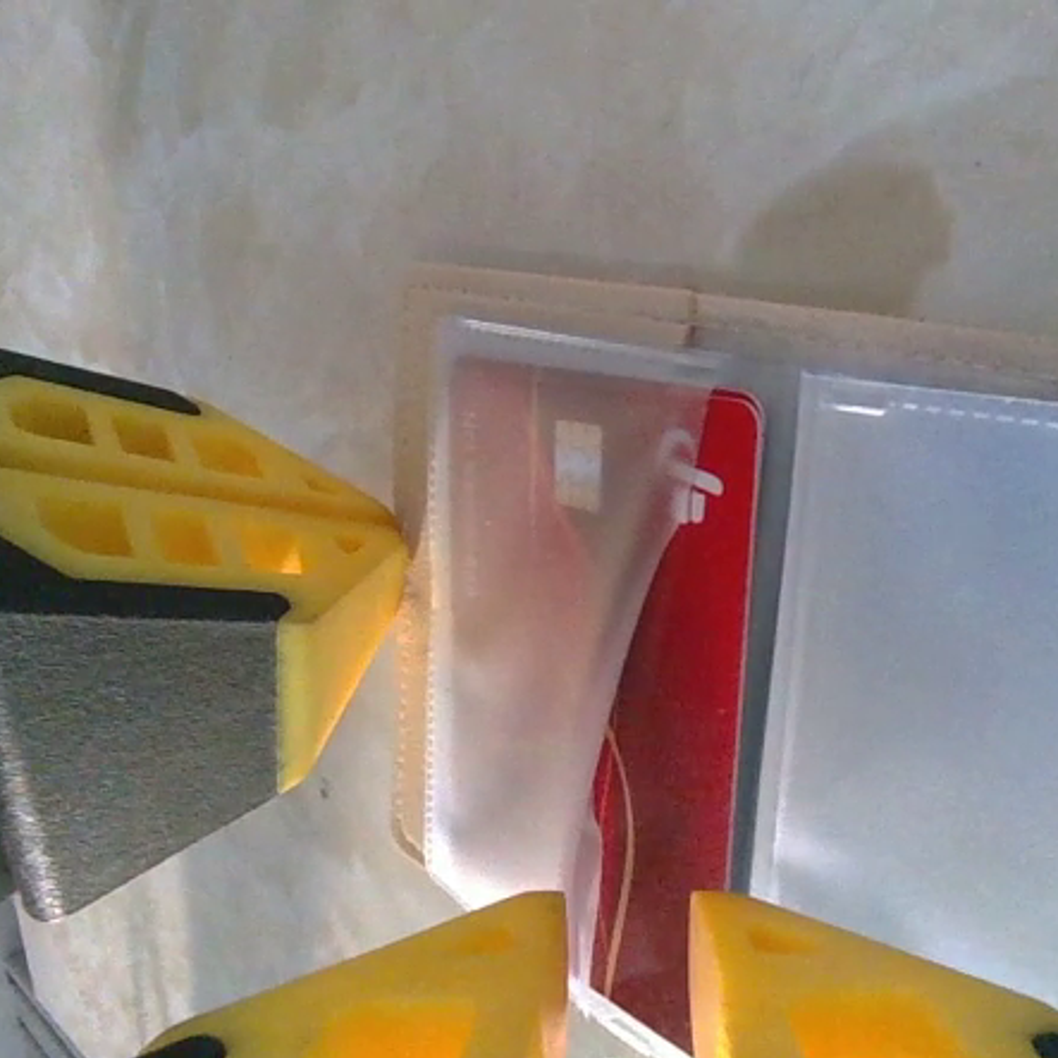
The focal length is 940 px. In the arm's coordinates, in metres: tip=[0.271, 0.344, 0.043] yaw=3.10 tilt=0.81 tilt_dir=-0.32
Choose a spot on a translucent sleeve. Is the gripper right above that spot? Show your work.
Translucent sleeve: pixel (517, 622)
Spot straight below the gripper: (809, 827)
Error right in the picture ~ -0.045 m
Error up in the picture ~ 0.019 m
Picture right, in the arm's axes = (cos(yaw), sin(yaw)) = (cos(3.10), sin(3.10)) = (-0.999, 0.042)
Picture up, in the arm's axes = (-sin(yaw), cos(yaw)) = (-0.042, -0.999)
Move = error right * picture right + error up * picture up = -0.045 * (-0.999, 0.042) + 0.019 * (-0.042, -0.999) = (0.044, -0.021) m
Target = tip + move = (0.271, 0.344) + (0.044, -0.021) = (0.315, 0.323) m
Length of the move = sqrt(0.044**2 + (-0.021)**2) = 0.049 m
Lined up (within 0.02 m)? 0.049 >= 0.02, so no
